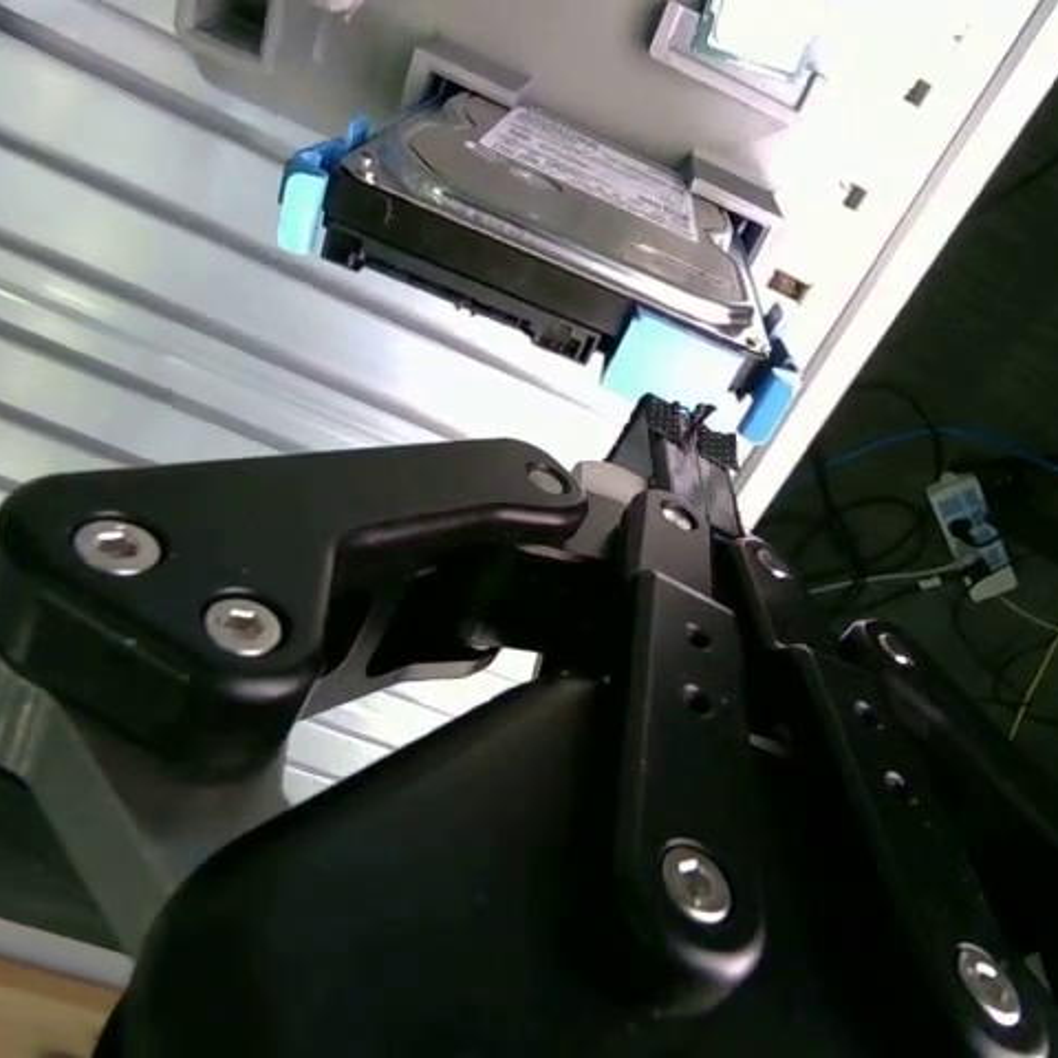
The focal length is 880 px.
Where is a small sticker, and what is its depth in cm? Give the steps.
Pixel: (530, 137)
Edges: (499, 124), (694, 212)
Span in pixels = √((694 − 499)² + (212 − 124)²) = 214 px
Real span ≈ 6.0 cm
Distance from the camera = focal length × real span ÷ span in pixels = 880 × 6.0 ÷ 214 = 24.7 cm
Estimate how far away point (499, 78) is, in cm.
27.2
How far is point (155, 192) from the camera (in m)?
0.326
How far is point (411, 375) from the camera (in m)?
0.364
